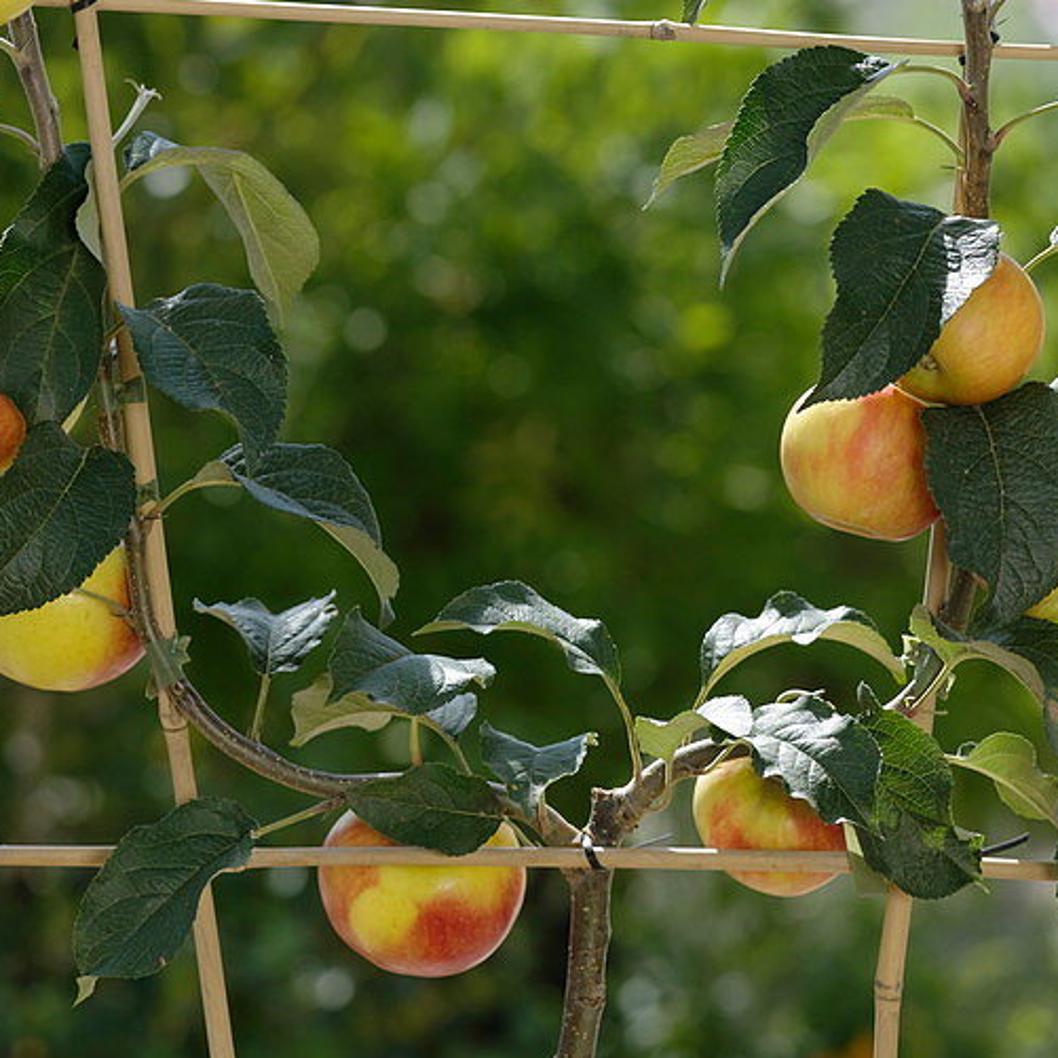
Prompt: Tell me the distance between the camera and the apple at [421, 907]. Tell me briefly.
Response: Maybe 4.4 feet.

